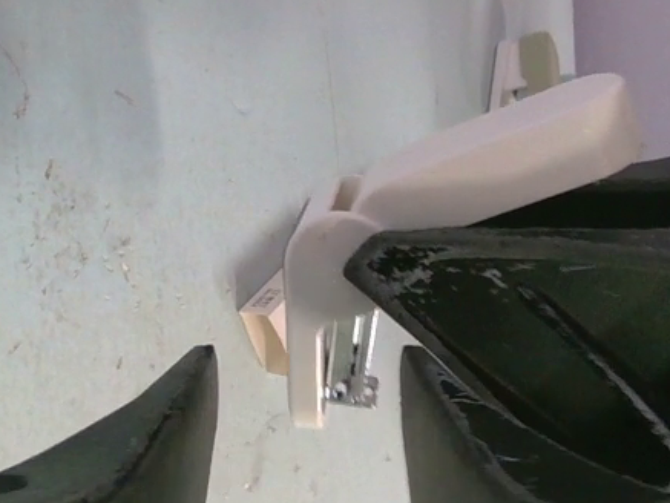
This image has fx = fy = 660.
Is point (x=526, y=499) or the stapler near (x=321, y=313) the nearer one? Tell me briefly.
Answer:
Point (x=526, y=499).
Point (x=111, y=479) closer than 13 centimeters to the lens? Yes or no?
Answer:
yes
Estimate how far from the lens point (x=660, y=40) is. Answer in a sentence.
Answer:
Its depth is about 68.1 centimeters.
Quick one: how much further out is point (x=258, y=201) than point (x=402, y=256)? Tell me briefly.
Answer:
12.7 centimeters behind.
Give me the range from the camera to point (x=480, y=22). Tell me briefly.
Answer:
Depth: 45.8 centimeters.
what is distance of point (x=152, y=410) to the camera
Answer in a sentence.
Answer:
Point (x=152, y=410) sits about 10.1 centimeters away.
